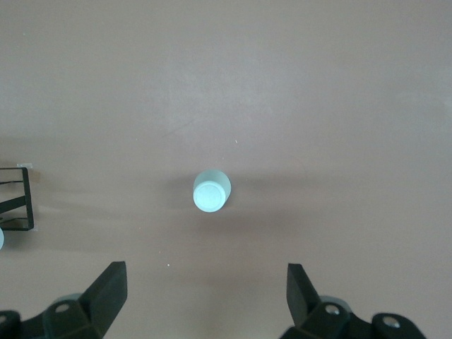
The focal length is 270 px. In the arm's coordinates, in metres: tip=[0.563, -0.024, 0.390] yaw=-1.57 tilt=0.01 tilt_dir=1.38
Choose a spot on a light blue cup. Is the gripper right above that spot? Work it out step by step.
Light blue cup: at (212, 183)
Spot straight below the gripper: (222, 182)
Gap right in the image ≈ -0.016 m
Gap up in the image ≈ 0.001 m
Image right, in the arm's axes = (cos(yaw), sin(yaw)) = (cos(-1.57), sin(-1.57)) = (0.001, -1.000)
Image up, in the arm's axes = (-sin(yaw), cos(yaw)) = (1.000, 0.001)
Move = gap right × image right + gap up × image up = -0.016 × (0.001, -1.000) + 0.001 × (1.000, 0.001) = (0.001, 0.016) m
Target = tip + move = (0.563, -0.024) + (0.001, 0.016) = (0.564, -0.008) m
Length of the move = √(0.001² + 0.016²) = 0.016 m
Lined up (within 0.02 m)? 0.016 < 0.02, so yes
